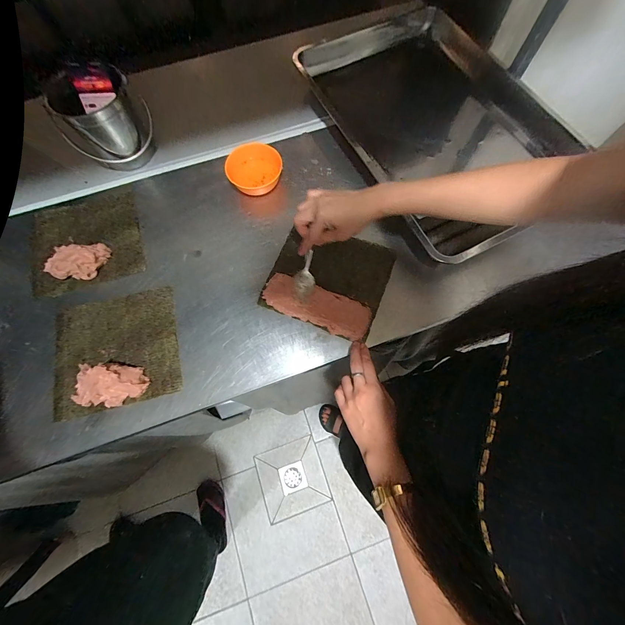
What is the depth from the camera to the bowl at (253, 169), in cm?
55.8
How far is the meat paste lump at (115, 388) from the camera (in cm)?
44.0
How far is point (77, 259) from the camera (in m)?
0.497
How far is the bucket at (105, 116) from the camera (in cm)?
56.8
